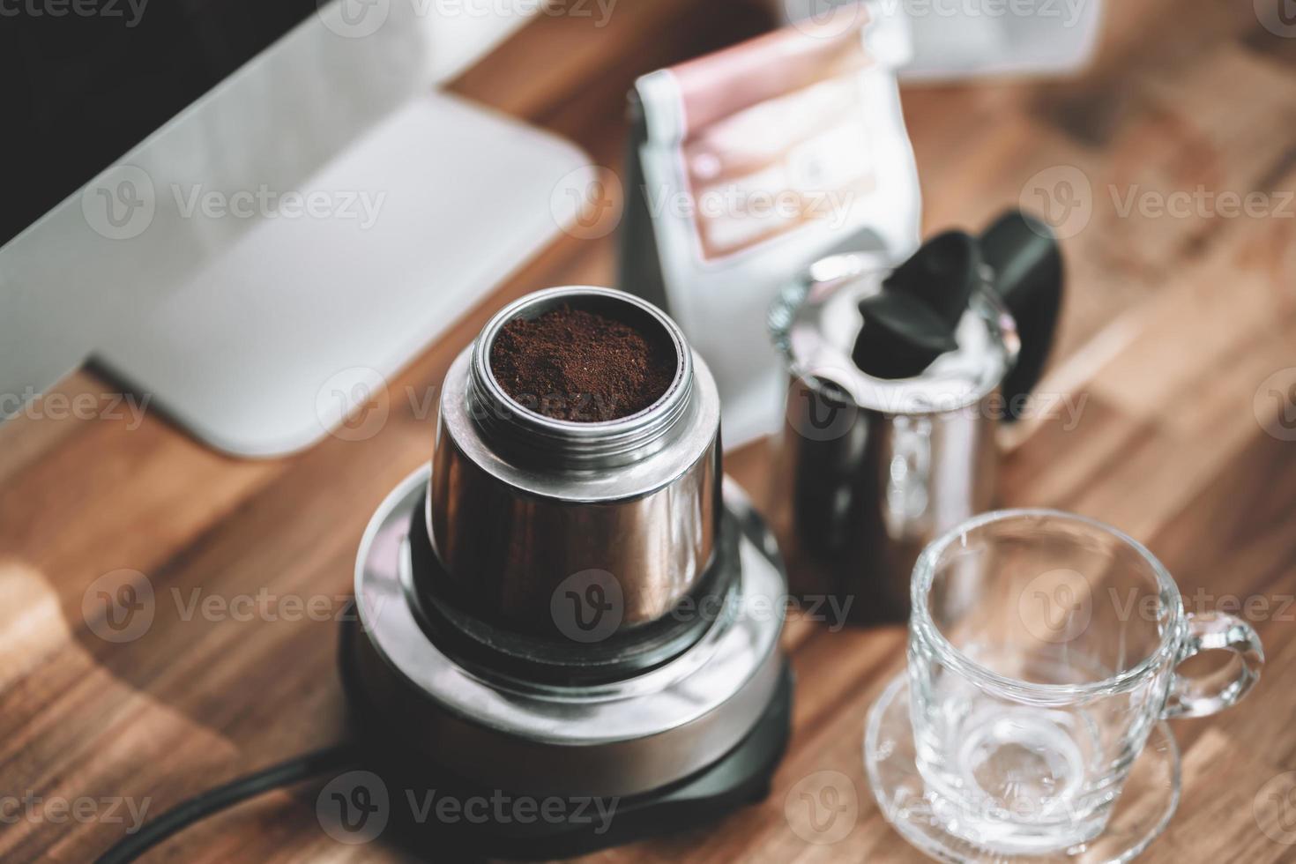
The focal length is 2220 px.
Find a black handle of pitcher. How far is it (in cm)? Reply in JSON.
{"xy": [1025, 293], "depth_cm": 70.1}
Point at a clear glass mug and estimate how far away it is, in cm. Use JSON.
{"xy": [1051, 674], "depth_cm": 68.6}
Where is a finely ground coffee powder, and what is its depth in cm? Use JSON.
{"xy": [581, 366], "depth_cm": 59.0}
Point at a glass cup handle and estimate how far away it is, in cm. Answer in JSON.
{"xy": [1222, 679], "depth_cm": 63.4}
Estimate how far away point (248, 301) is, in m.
0.773
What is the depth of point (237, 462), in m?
0.736
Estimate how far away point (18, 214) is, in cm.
62.7
